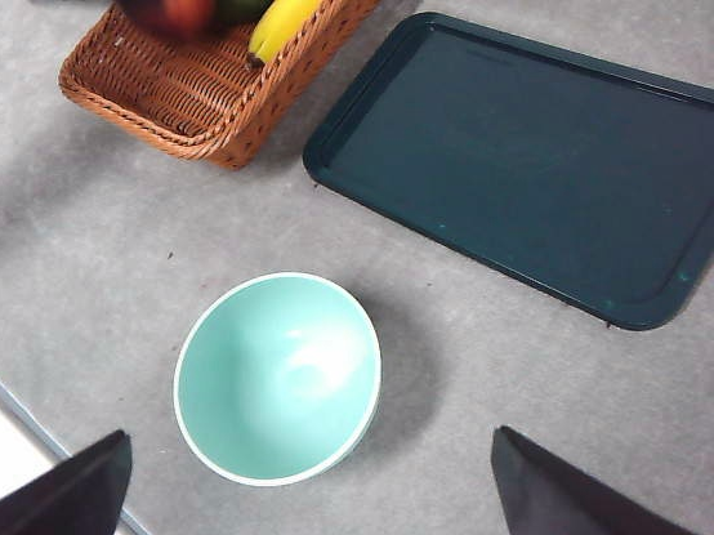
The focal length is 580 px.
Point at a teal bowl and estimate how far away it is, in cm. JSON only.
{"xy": [277, 383], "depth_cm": 37.3}
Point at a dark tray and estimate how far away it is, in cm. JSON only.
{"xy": [554, 164], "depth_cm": 37.2}
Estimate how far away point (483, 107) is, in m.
0.406
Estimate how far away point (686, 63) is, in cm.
37.5
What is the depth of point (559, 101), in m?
0.389
